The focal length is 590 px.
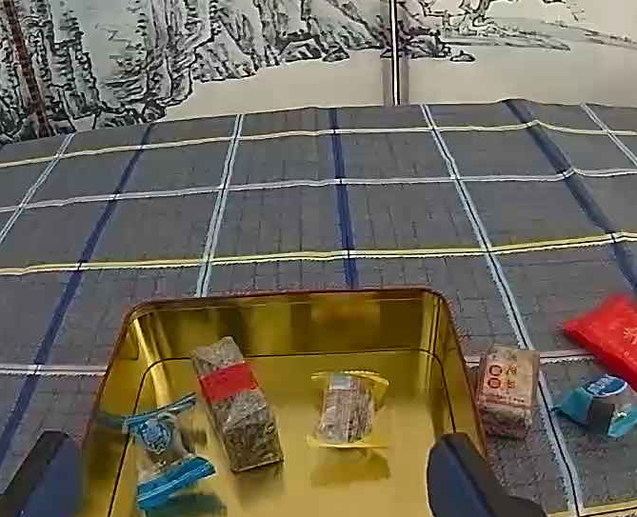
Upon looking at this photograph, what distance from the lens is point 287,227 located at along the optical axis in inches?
18.27

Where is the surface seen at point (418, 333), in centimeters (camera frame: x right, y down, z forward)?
(5.8, 4.3, 33.6)

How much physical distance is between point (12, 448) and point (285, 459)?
16.0 cm

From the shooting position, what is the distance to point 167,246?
0.455 m

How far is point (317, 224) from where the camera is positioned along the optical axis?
1.532ft

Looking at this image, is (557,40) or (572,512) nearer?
(572,512)

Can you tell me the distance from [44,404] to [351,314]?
195mm

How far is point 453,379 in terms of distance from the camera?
0.958ft

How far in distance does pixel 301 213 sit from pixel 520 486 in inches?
11.23

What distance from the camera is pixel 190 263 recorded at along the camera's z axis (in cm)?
43.4

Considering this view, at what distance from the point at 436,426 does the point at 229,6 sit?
59.7 cm

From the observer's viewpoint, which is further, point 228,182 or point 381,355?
point 228,182

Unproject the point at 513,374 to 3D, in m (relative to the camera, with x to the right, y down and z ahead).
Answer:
(0.105, 0.061, 0.298)

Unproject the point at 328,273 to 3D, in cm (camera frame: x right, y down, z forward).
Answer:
(0.7, 1.1, 41.5)

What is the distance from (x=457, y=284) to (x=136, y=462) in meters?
0.240

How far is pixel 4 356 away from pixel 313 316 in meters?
0.217

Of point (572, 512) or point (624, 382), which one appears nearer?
point (572, 512)

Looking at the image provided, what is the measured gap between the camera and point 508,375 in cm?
29.8

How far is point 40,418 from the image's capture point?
1.030 feet

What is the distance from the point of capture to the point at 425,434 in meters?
0.300

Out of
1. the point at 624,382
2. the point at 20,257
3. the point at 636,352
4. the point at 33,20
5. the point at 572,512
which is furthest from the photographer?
the point at 33,20

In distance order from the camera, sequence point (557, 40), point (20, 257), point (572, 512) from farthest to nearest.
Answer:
point (557, 40) → point (20, 257) → point (572, 512)

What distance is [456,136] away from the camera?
58.8 cm
